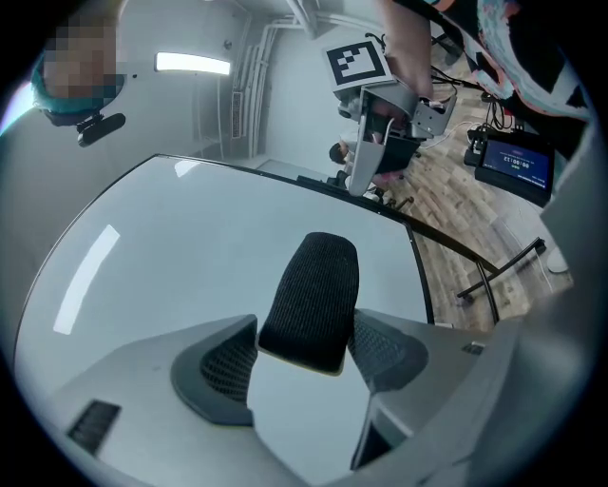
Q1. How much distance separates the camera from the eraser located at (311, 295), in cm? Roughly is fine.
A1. 10

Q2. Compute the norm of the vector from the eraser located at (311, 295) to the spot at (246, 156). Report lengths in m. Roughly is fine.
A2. 3.57

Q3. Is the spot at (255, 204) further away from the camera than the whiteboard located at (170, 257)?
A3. yes

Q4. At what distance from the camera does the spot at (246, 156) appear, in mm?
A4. 2798

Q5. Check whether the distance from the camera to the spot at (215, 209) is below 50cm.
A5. yes

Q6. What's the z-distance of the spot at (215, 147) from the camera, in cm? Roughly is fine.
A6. 236

